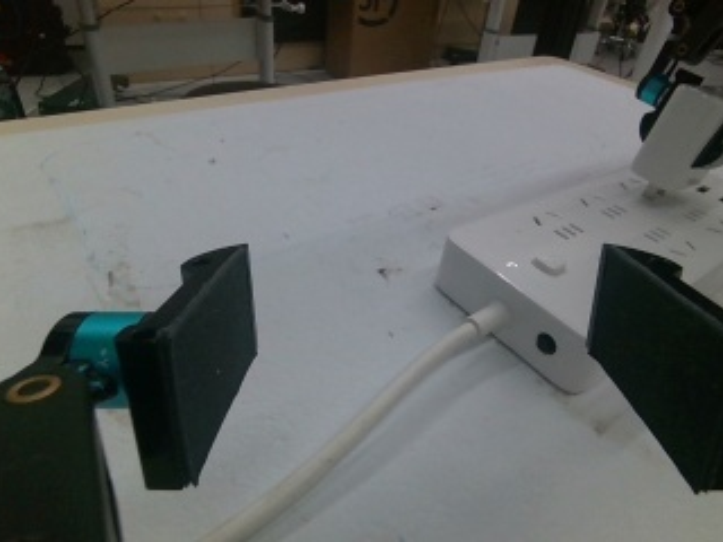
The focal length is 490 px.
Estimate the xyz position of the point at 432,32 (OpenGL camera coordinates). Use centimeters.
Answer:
(39.1, 130.7, -266.5)

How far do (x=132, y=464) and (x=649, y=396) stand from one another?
148 mm

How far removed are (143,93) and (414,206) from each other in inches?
87.79

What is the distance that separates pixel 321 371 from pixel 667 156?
210mm

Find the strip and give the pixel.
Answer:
[577,251]

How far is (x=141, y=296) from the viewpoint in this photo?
22.0 cm

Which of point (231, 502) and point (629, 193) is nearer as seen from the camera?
point (231, 502)

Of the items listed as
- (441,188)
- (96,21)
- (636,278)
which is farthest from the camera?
(96,21)

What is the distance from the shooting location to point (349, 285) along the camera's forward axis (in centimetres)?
23.8

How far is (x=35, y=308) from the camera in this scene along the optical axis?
0.210 m

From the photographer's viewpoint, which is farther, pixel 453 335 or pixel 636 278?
pixel 453 335

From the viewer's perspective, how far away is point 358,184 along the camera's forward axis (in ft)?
1.052

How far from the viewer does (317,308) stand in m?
0.223

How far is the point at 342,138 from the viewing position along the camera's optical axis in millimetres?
376

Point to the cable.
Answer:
[387,396]

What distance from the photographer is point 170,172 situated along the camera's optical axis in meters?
0.312

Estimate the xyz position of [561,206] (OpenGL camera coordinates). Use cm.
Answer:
(10.7, 3.4, -25.7)

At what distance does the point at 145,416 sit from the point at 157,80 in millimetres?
2549

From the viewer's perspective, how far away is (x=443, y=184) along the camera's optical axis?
1.087ft

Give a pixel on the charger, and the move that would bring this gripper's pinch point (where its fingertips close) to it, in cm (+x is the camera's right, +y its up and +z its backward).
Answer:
[685, 141], offset (15.2, 7.4, -13.0)
